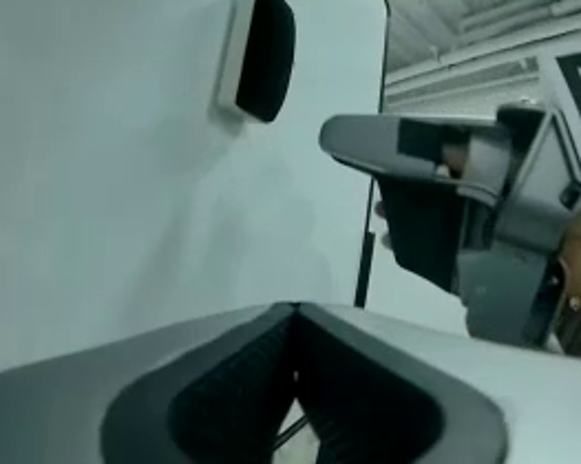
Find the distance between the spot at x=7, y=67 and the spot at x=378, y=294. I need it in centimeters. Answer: 257 cm.
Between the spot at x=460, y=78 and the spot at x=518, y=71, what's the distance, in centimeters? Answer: 43 cm.
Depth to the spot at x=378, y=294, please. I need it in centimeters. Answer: 250 cm.
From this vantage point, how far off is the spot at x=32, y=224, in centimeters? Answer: 14 cm.
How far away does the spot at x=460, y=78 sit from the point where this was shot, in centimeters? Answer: 213 cm.
